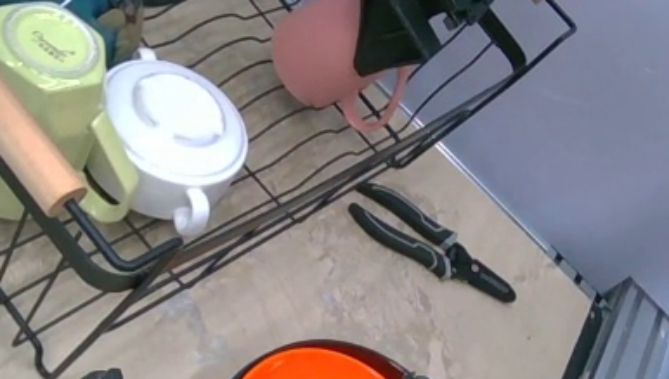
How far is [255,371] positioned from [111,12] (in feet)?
0.845

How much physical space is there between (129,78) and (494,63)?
0.391 meters

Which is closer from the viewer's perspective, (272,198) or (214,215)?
(214,215)

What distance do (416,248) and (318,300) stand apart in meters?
0.118

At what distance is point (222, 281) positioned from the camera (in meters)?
0.529

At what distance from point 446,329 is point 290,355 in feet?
0.655

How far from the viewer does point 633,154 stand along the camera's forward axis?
0.736 metres

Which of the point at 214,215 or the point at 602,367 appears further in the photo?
the point at 602,367

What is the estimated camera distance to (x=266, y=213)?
53.7cm

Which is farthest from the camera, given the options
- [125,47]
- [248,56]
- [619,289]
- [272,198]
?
[619,289]

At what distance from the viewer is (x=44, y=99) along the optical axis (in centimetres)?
37.5

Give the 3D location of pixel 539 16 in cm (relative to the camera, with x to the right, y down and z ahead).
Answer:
(18.8, -15.8, 71.9)

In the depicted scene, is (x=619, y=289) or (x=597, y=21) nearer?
(x=597, y=21)

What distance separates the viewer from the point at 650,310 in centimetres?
78.7

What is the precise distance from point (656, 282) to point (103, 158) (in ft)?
1.969

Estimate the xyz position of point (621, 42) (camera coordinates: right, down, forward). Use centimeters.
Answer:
(25.5, -13.0, 69.5)

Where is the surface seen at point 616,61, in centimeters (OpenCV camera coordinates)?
(25.4, -11.4, 70.5)

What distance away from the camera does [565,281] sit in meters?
0.749

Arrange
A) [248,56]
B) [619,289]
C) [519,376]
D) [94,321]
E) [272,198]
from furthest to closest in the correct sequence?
[619,289]
[248,56]
[519,376]
[272,198]
[94,321]

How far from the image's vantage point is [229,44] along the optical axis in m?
0.674

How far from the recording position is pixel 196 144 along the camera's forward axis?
48.0 centimetres

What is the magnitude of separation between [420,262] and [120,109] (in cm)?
29.6

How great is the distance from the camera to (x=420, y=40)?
51.2 centimetres
